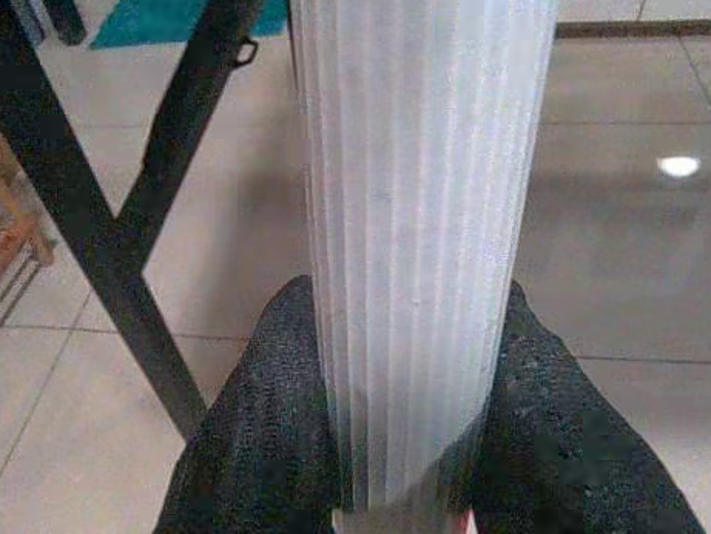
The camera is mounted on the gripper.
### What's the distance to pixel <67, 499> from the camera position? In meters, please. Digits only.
0.803

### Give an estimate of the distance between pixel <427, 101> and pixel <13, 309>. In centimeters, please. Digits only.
112.0

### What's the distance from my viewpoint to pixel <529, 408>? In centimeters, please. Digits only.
6.7

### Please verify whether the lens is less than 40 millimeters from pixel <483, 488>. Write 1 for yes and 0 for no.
0

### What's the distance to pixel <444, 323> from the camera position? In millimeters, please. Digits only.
62

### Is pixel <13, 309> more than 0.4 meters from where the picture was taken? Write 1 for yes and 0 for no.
1

